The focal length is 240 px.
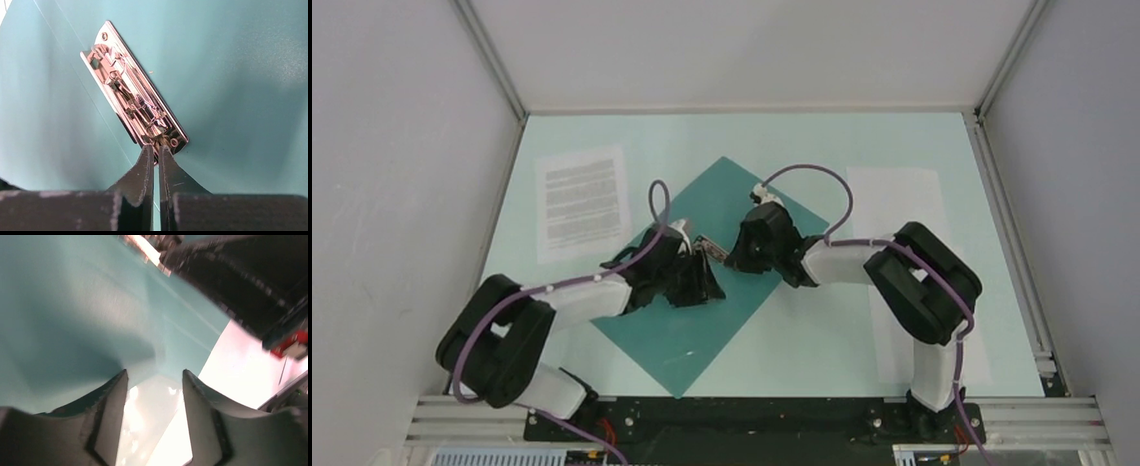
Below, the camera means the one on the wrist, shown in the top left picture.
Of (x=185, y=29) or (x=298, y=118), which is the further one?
(x=185, y=29)

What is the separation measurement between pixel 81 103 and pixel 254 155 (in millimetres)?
141

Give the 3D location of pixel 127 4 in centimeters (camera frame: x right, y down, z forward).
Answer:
(-1.7, -7.4, 16.0)

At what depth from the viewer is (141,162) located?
112 mm

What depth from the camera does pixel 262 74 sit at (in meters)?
0.119

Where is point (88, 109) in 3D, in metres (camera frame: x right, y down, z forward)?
(-0.054, -0.005, 0.197)

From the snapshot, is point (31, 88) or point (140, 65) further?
point (31, 88)

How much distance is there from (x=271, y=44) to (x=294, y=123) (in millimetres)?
40

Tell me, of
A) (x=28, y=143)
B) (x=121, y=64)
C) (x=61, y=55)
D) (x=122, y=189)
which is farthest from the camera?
(x=28, y=143)

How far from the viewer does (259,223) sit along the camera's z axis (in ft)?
0.102

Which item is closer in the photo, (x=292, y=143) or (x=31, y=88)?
(x=292, y=143)

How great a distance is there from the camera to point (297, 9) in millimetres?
107

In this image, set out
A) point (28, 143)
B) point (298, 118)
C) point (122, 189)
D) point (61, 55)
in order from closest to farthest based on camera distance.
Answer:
point (122, 189)
point (298, 118)
point (61, 55)
point (28, 143)

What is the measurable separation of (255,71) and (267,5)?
3.1 cm

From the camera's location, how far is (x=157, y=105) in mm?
155

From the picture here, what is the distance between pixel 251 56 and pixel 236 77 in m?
0.013

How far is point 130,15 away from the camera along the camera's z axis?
160 millimetres

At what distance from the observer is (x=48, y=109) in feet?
0.755

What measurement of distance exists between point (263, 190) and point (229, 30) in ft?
0.288

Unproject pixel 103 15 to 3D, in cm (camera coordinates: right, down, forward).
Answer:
(-3.7, -7.2, 17.3)

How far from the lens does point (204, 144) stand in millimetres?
142

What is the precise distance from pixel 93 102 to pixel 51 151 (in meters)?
0.083

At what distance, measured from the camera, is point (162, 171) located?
0.328 ft
